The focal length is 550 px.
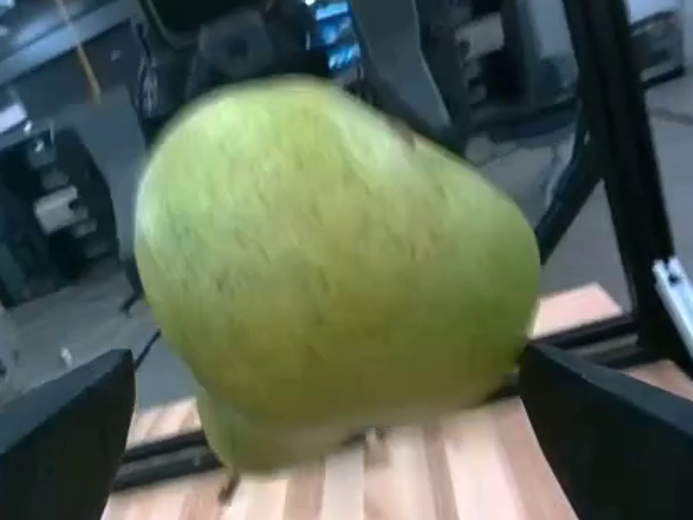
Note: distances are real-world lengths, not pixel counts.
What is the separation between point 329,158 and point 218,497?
0.60 m

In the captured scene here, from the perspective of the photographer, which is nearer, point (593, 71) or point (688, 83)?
point (593, 71)

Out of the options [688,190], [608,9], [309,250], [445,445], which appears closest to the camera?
[309,250]

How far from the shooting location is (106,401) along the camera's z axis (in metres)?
0.09

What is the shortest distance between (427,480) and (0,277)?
5312 millimetres

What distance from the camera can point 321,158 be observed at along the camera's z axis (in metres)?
0.09

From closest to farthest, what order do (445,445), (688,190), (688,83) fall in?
1. (445,445)
2. (688,190)
3. (688,83)

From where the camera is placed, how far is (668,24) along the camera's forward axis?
4276 millimetres

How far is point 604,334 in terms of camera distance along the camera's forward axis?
2.029ft

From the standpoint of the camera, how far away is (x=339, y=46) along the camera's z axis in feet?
0.64

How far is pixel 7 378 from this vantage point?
3.84 meters

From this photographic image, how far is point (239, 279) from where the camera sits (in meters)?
0.09

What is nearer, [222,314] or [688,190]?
[222,314]

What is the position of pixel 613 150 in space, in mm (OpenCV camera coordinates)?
(228, -95, 503)

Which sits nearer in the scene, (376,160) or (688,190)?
(376,160)

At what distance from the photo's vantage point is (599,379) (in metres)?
0.09

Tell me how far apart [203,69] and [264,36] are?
0.082 feet

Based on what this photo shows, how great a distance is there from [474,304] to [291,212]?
0.04 m

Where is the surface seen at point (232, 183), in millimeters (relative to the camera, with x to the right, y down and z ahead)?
(-20, -13, 91)

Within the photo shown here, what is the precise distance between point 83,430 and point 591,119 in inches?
19.94

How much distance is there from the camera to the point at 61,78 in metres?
4.09

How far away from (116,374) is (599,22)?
49.0 cm

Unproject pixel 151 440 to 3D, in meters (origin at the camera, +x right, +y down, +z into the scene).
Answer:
(-0.278, 0.258, 0.740)
